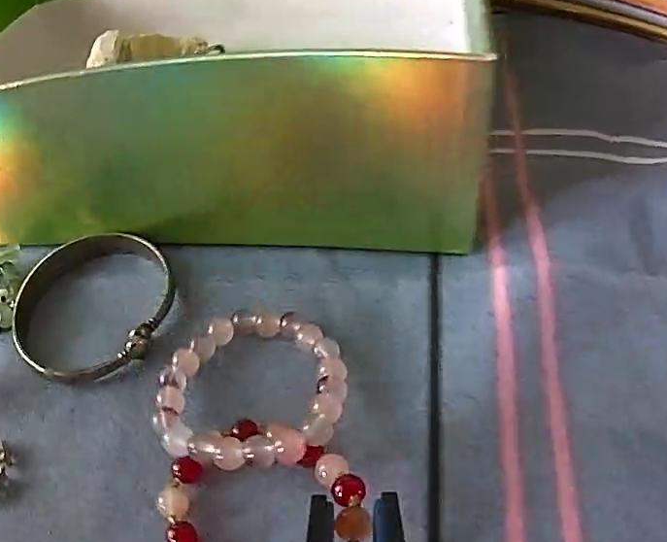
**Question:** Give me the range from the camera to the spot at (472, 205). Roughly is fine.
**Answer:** approximately 18 centimeters

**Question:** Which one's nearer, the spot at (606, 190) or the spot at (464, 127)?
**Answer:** the spot at (464, 127)

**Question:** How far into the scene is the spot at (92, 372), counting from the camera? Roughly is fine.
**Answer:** approximately 17 centimeters

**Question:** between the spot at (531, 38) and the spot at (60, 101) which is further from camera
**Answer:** the spot at (531, 38)

